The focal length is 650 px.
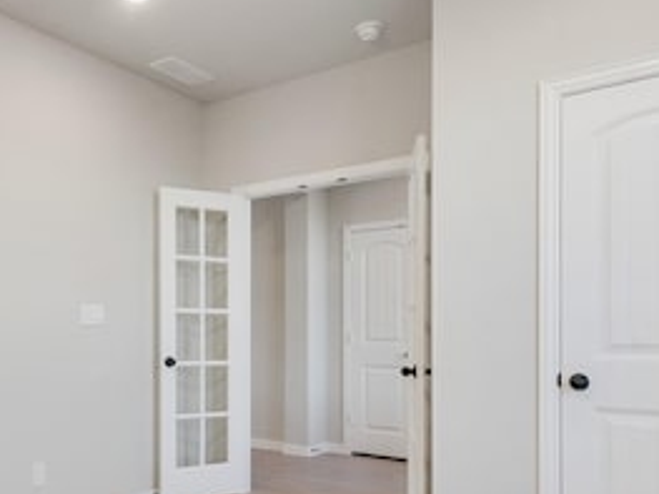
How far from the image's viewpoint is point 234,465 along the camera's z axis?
432 cm

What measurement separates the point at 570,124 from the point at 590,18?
0.40 metres

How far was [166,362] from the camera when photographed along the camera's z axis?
13.3 ft

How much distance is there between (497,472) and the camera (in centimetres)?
287

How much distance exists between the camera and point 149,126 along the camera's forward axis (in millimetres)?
4322

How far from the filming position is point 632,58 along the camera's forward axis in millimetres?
2841

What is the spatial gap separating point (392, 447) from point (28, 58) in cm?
436

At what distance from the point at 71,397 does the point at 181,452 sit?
0.95 metres

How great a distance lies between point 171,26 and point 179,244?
54.3 inches

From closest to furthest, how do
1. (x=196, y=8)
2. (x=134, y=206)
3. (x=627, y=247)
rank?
(x=627, y=247) → (x=196, y=8) → (x=134, y=206)

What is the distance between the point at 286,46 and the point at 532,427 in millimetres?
2504

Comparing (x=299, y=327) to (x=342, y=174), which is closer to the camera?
(x=342, y=174)

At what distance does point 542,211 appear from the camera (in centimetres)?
290

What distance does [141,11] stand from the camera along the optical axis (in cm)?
347

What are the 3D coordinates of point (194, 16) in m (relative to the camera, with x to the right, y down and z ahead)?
(-0.76, -1.21, 3.56)

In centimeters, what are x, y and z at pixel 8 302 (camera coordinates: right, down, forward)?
(-172, 28, 318)

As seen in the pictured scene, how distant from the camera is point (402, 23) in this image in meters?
3.86

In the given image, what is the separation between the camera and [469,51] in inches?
124

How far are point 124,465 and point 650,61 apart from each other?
10.8ft

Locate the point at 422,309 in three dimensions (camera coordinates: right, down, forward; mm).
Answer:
(409, 323, 3307)

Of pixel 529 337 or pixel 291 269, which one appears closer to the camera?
pixel 529 337

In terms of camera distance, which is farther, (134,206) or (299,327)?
(299,327)

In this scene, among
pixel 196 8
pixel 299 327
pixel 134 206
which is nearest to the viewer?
pixel 196 8
